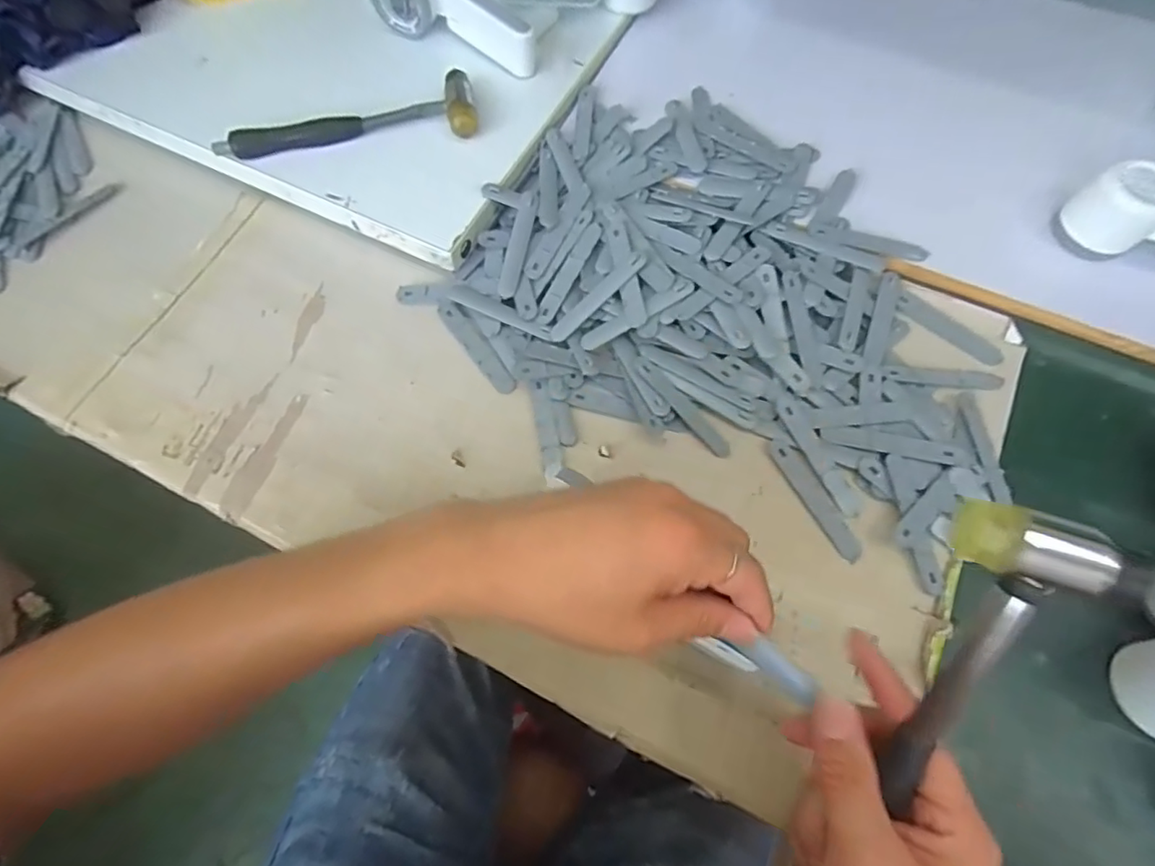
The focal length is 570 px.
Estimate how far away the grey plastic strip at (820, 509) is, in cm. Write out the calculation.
Opposite edges: (773, 440), (857, 560)
Actual size ≈ 10.5 cm
Size in the image = sqrt((857 - 773)^2 + (560 - 440)^2) = 146 px
Depth = focal length * actual size / size in the image = 570 * 10.5 / 146 = 41.0 cm
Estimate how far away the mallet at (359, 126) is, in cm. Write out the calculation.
Opposite edges: (215, 153), (470, 84)
Actual size ≈ 22.8 cm
Size in the image = sqrt((470 - 215)^2 + (153 - 84)^2) = 264 px
Depth = focal length * actual size / size in the image = 570 * 22.8 / 264 = 49.2 cm
